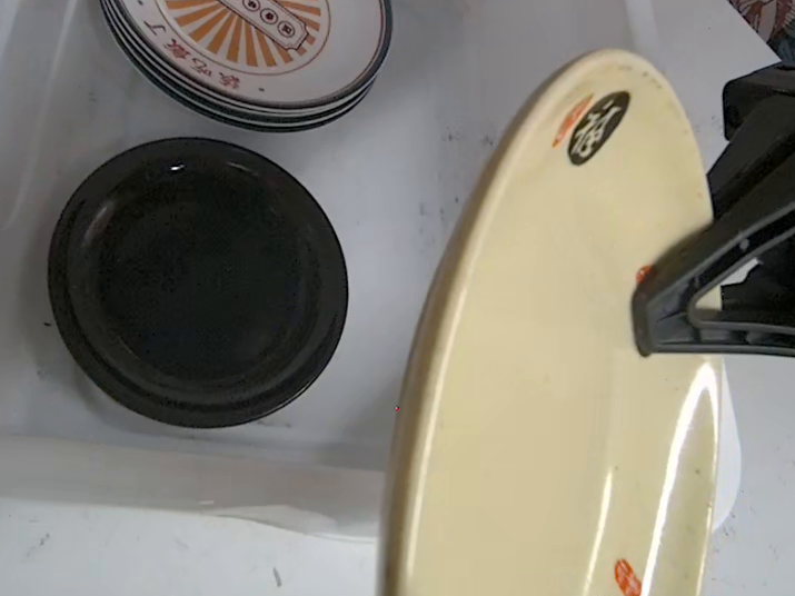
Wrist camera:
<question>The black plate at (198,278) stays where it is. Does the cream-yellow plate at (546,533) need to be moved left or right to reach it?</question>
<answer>left</answer>
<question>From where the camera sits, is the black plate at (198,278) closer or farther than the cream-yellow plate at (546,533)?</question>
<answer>farther</answer>
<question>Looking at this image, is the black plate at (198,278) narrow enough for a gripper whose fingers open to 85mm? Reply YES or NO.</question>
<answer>NO</answer>
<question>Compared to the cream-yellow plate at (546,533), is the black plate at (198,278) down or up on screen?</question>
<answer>up</answer>
